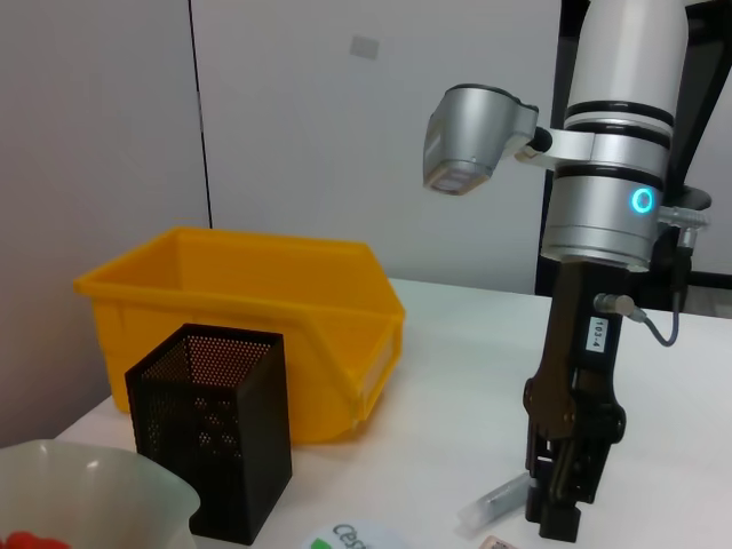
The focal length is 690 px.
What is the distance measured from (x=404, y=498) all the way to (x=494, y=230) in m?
0.416

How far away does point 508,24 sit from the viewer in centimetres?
72.0

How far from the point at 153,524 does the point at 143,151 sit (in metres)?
0.429

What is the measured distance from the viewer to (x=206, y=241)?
610 mm

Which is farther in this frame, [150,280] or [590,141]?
[150,280]

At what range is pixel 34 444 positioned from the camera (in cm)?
42.7

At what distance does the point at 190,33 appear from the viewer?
785 millimetres

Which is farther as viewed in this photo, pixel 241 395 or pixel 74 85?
pixel 74 85

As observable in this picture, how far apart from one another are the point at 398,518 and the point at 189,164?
0.508 metres

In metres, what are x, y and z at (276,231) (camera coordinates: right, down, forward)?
(-0.101, -0.056, 0.862)

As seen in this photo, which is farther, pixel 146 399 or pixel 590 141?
pixel 146 399

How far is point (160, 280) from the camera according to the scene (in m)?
0.597

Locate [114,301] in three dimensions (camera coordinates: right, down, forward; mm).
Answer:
(-174, 18, 503)

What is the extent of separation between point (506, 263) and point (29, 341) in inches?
19.97

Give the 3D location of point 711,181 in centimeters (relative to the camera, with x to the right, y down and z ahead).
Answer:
(102.5, -27.7, 203.5)

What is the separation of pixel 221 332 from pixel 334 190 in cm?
40.1

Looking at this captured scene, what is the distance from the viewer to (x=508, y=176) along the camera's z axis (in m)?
0.777

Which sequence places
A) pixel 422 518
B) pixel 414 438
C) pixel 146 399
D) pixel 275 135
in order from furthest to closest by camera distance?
pixel 275 135 → pixel 414 438 → pixel 422 518 → pixel 146 399

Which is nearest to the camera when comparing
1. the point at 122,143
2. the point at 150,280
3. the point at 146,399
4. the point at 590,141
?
the point at 590,141

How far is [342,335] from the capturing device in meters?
0.599

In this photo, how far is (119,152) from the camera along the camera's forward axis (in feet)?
2.202

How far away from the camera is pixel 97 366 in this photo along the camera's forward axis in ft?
2.162
